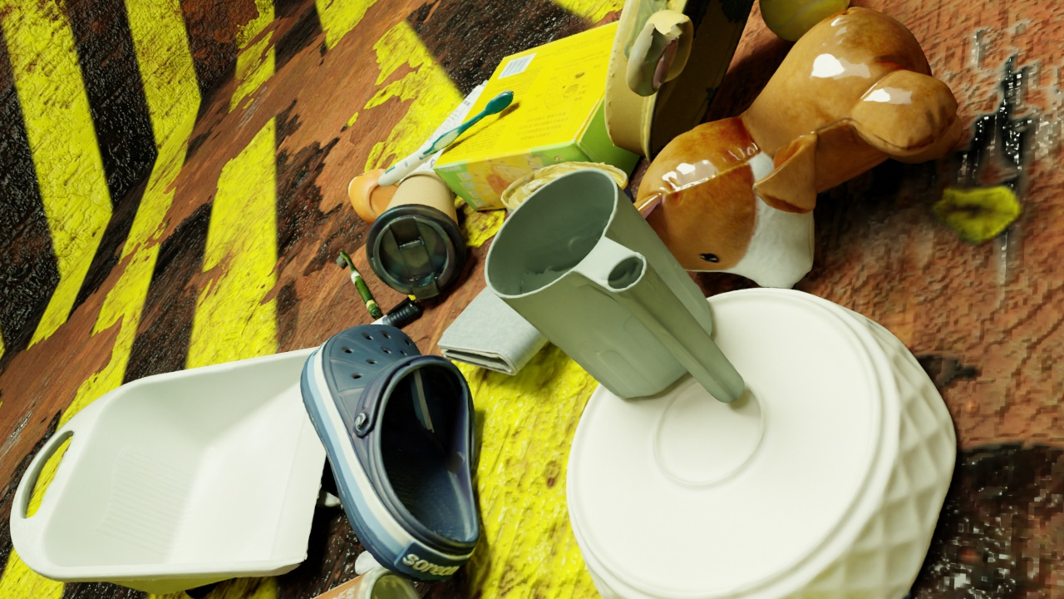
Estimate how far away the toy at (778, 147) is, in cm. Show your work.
Edges: (676, 259), (927, 58)
Real span across the line of sight ≈ 19.0 cm
Span in the image = √((927 - 676)² + (259 - 58)²) = 322 px
Focal length ≈ 760 px
Distance = focal length × real span / span in the image = 760 × 19.0 / 322 = 44.8 cm
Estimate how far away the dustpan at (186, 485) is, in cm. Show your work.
Edges: (11, 506), (325, 457)
Real span across the line of sight ≈ 27.6 cm
Span in the image = √((325 - 11)² + (506 - 457)²) = 318 px
Distance = focal length × real span / span in the image = 760 × 27.6 / 318 = 66.0 cm
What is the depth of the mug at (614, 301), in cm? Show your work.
Edges: (550, 181), (728, 402)
Real span across the line of sight ≈ 14.7 cm
Span in the image = √((728 - 550)² + (402 - 181)²) = 284 px
Distance = focal length × real span / span in the image = 760 × 14.7 / 284 = 39.3 cm
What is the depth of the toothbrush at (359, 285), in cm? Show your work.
Edges: (338, 252), (380, 318)
Real span across the line of sight ≈ 8.6 cm
Span in the image = √((380 - 338)² + (318 - 252)²) = 78 px
Distance = focal length × real span / span in the image = 760 × 8.6 / 78 = 83.8 cm
